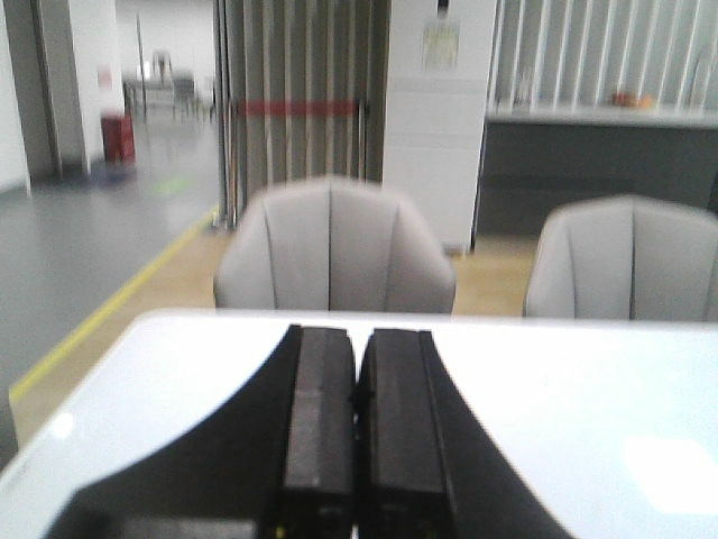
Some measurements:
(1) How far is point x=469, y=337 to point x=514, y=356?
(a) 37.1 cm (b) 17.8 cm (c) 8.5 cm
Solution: c
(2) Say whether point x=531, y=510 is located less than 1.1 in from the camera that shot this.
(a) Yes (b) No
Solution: b
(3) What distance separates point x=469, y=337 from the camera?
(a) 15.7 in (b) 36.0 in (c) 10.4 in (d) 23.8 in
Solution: b
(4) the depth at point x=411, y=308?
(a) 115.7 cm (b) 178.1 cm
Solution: a
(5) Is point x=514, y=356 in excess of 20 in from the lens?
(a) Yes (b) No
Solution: a
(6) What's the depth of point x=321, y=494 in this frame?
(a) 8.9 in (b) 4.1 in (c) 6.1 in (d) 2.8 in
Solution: d
